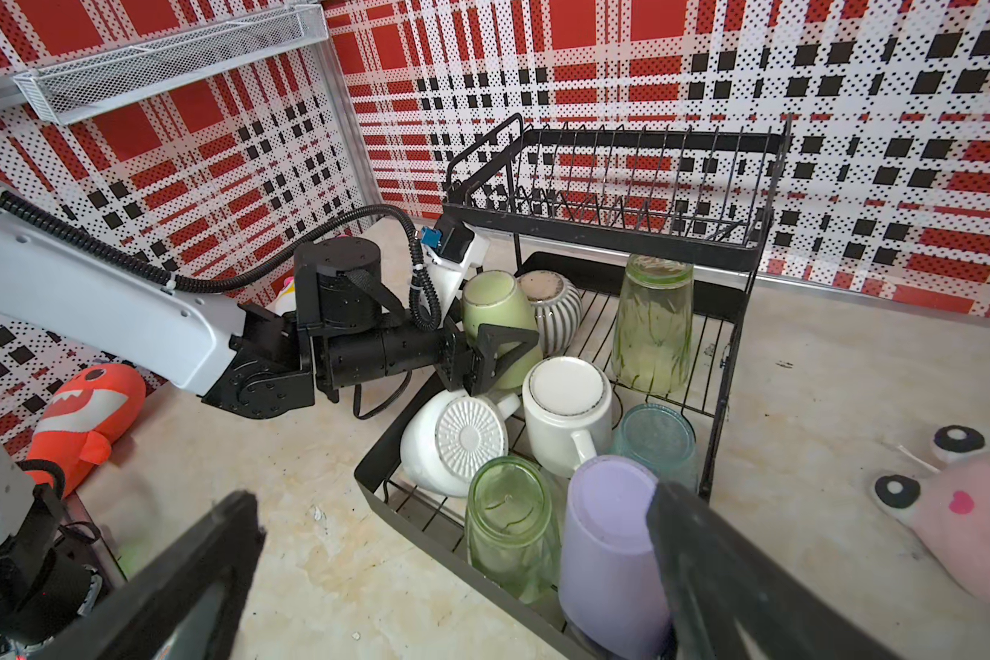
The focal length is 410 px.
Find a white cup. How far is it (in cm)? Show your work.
Position in the image: (566, 384)
Endpoints: (525, 416), (610, 416)
Span in the image = 610 - 525 = 85 px
Physical span ≈ 7.6 cm
Distance from the camera = focal length * physical span / span in the image = 410 * 7.6 / 85 = 36.7 cm
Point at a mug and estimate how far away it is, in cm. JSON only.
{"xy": [493, 296], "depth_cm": 40.5}
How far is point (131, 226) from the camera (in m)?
0.647
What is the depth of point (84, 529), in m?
0.489
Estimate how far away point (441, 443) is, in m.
0.361
